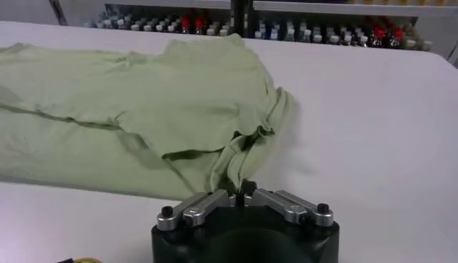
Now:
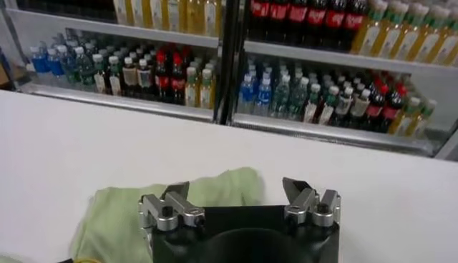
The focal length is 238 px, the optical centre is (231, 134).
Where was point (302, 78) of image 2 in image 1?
[305, 30]
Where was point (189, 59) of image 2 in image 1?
[208, 23]
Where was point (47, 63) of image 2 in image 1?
hidden
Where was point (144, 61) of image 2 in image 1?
[171, 26]
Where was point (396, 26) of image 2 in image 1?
out of view
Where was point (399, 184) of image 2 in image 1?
[328, 55]
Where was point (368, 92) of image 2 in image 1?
[366, 38]
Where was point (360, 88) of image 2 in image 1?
[359, 35]
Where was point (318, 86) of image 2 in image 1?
[320, 36]
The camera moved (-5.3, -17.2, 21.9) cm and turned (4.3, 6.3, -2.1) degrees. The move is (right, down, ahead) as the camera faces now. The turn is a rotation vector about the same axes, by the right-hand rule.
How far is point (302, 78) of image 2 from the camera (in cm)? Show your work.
Match in image 1: (305, 30)
Lens distortion: small
With the camera's turn undone = (305, 30) rotated by (-4.3, -6.3, 2.1) degrees = (279, 55)
Disparity in x = 279 - 302 = -23 px
Pixels from centre = 279 - 231 = 48 px
Depth = (focal length × move right - pixels from centre × move ahead) / disparity = (238 × (-5.3) - 48 × 21.9) / (-23) = (-1261.4 - 1051.2) / (-23) = -2312.6 / (-23) = 100.5 cm
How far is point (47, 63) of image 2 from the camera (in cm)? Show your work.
Match in image 1: hidden, so can't triangulate
Depth ≈ 108.4 cm
